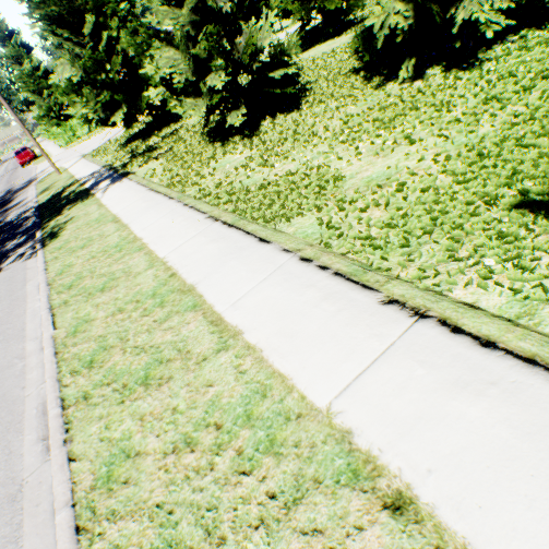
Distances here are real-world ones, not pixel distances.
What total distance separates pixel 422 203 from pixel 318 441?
3096mm

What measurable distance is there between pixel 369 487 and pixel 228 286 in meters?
2.72

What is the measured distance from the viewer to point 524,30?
7.59 meters

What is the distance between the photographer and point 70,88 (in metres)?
15.6

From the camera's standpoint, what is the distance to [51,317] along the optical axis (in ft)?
18.2

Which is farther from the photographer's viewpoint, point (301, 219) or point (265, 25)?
point (265, 25)

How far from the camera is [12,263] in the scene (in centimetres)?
929

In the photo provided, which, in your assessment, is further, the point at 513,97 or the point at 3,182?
the point at 3,182

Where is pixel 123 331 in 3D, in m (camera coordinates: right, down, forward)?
(-1.95, 0.73, 4.43)

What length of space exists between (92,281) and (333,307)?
4621mm

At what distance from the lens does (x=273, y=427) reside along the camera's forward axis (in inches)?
105

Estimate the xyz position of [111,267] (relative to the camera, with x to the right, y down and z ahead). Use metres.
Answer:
(-2.93, -0.12, 6.16)

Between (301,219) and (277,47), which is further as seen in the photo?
(277,47)

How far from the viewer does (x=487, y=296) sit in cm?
298

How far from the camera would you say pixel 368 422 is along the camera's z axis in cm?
243

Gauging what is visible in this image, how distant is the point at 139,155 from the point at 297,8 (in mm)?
10763

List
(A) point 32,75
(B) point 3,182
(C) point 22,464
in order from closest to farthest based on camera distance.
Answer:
(C) point 22,464 → (B) point 3,182 → (A) point 32,75

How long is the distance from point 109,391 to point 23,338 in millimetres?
3086

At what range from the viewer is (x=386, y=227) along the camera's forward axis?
13.7 feet

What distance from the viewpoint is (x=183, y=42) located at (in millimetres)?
7530

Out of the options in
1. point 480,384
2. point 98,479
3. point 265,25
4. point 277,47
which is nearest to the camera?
point 480,384

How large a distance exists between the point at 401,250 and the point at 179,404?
105 inches

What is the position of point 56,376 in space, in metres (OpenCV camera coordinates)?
(-2.71, 1.26, 4.23)
